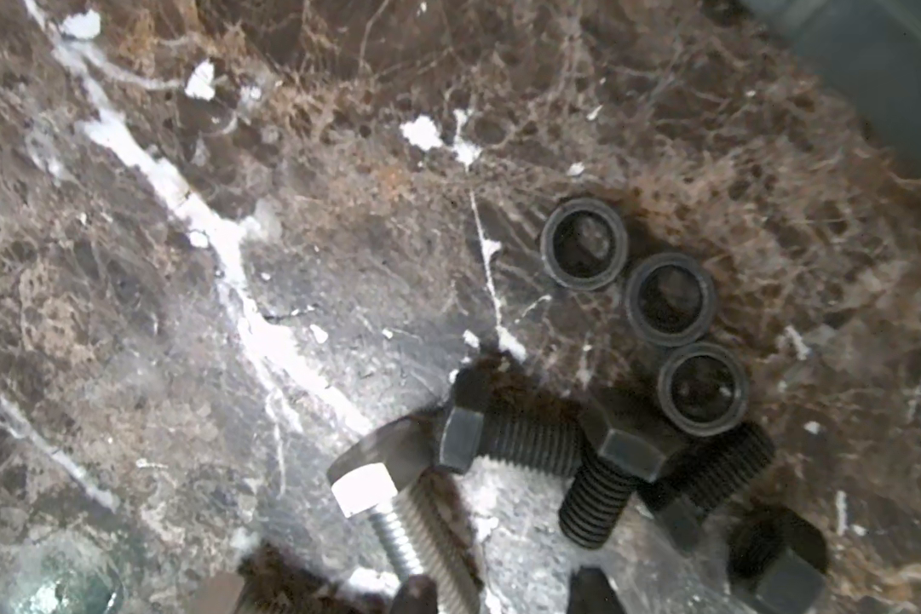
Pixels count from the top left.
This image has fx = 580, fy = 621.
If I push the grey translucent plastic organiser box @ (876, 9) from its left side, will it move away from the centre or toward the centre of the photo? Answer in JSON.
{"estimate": "away from the centre"}
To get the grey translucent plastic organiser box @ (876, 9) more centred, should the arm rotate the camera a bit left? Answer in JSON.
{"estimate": "no"}
